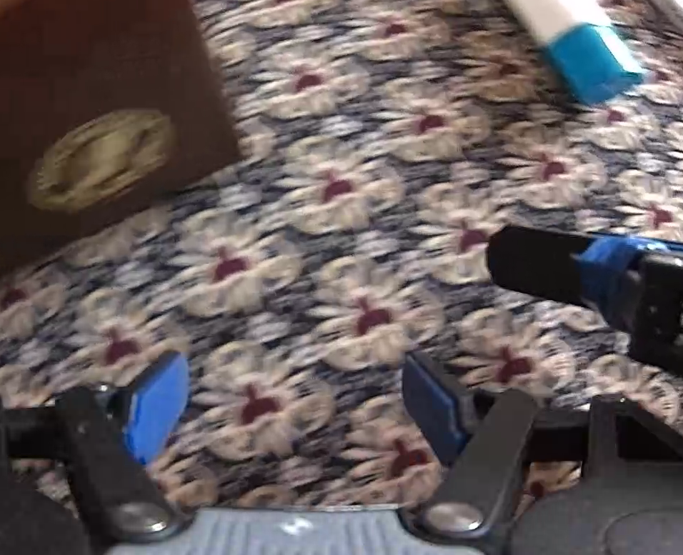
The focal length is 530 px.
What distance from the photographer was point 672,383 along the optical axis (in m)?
0.183

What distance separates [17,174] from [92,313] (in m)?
0.069

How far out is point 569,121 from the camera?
8.35 inches

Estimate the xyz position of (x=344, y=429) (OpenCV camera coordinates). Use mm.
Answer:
(2, 51, 174)

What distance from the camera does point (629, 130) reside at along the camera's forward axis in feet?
0.699

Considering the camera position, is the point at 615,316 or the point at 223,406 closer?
the point at 615,316

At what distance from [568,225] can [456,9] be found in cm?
11.5

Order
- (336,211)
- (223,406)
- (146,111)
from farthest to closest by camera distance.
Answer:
(336,211), (223,406), (146,111)

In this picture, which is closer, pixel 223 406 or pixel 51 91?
pixel 51 91

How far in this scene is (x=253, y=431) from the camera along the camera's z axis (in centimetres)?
17.2

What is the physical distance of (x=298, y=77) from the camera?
0.211 meters

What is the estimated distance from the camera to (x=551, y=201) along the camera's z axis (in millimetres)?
201

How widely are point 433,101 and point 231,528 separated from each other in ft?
0.623

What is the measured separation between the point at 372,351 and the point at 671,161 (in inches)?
6.53

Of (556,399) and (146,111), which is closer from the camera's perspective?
(146,111)

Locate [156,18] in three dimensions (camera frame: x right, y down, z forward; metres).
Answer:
(-0.043, -0.061, 0.110)

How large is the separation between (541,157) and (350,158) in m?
0.080

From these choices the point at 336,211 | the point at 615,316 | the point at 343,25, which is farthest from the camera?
the point at 343,25

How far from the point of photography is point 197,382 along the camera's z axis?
175 millimetres

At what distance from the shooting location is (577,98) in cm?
21.5

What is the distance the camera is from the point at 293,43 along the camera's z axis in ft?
0.708

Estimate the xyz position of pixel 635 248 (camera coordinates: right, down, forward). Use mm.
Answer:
(64, -5, 103)

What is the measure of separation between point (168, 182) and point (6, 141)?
7.1 centimetres
